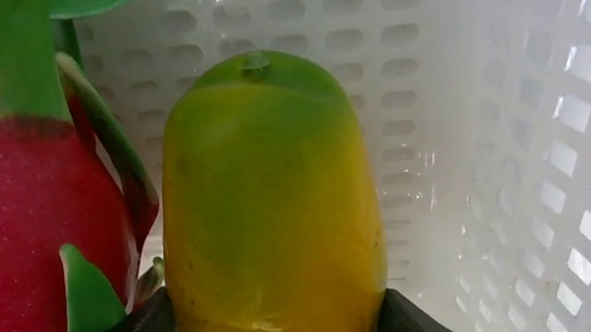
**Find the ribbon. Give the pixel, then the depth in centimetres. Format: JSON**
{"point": null, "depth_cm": null}

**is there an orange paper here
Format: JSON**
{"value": false}

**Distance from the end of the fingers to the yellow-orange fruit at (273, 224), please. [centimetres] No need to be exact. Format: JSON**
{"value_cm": 5}

